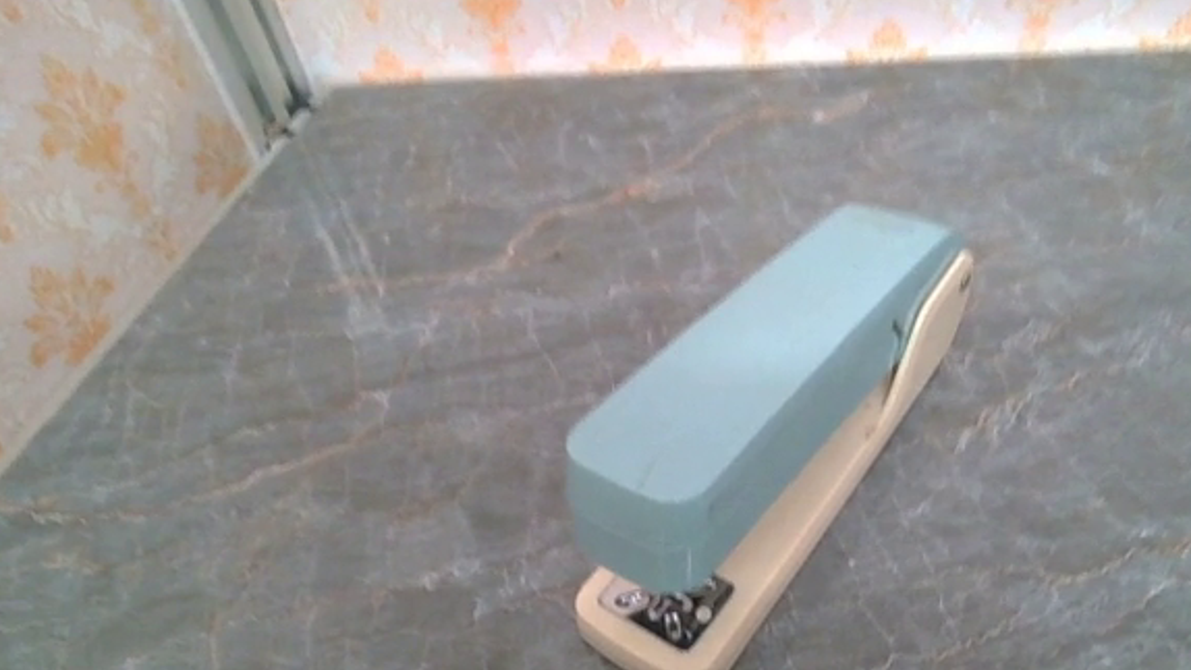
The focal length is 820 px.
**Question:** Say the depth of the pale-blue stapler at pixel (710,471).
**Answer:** 6.0 in.

